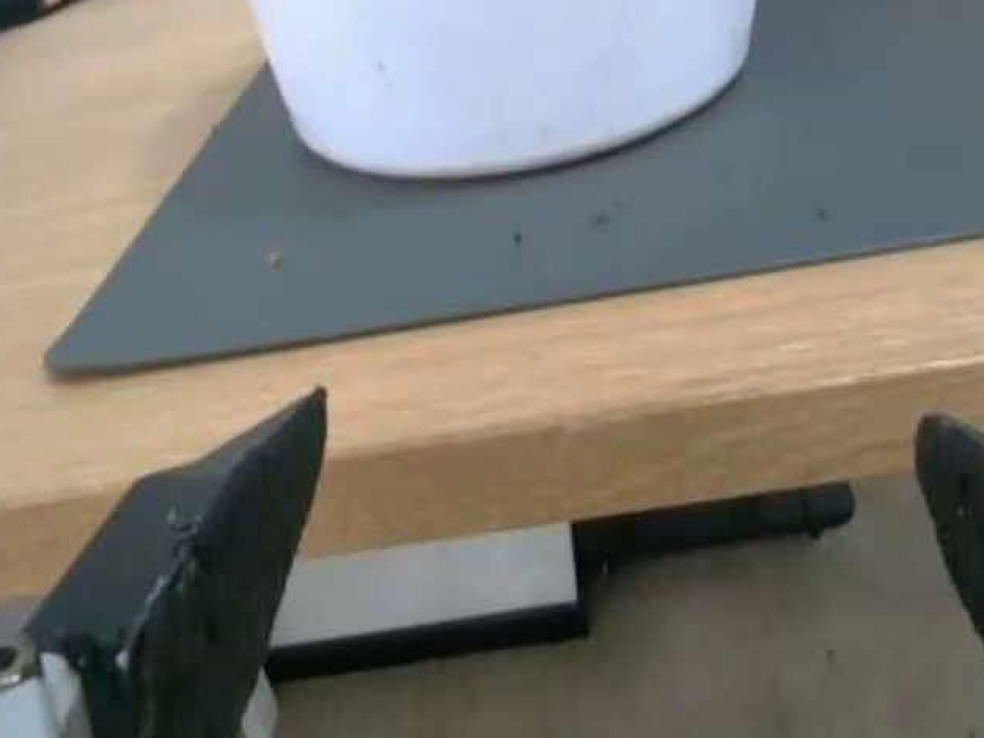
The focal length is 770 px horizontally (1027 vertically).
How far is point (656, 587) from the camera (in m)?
1.207
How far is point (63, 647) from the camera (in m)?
0.076
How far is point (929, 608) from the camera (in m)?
1.111
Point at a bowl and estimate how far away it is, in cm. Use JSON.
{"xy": [497, 13], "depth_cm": 23.4}
